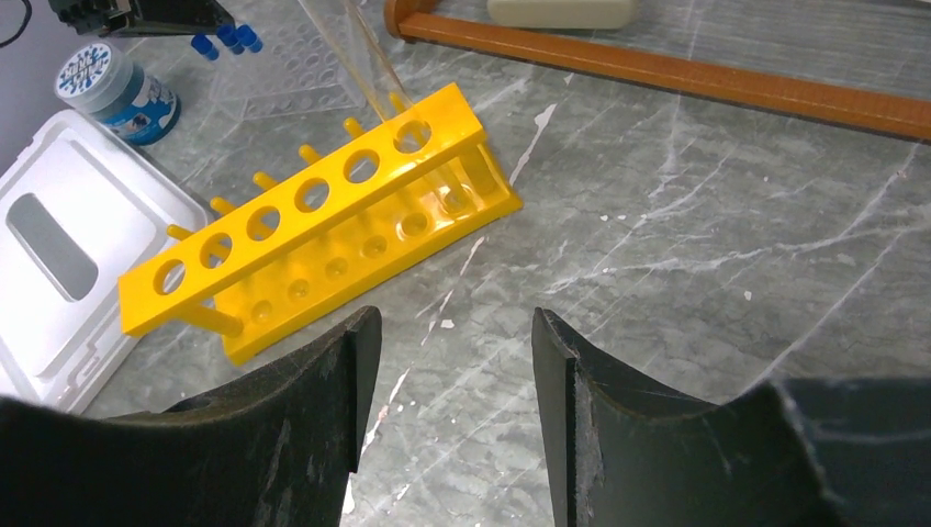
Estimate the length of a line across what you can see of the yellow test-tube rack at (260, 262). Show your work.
True span ~ 22.7 cm
Opposite edges: (129, 334), (485, 134)
Apparent span = sqrt((485 - 129)**2 + (334 - 134)**2) = 408 px
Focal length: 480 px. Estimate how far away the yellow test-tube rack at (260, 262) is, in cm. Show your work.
Depth = focal length * true span / apparent span = 480 * 22.7 / 408 = 26.7 cm
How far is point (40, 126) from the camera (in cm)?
51.6
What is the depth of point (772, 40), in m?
0.316
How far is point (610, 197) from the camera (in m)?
0.309
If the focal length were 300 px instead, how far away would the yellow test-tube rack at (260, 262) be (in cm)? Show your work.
Depth = focal length * true span / apparent span = 300 * 22.7 / 408 = 16.7 cm
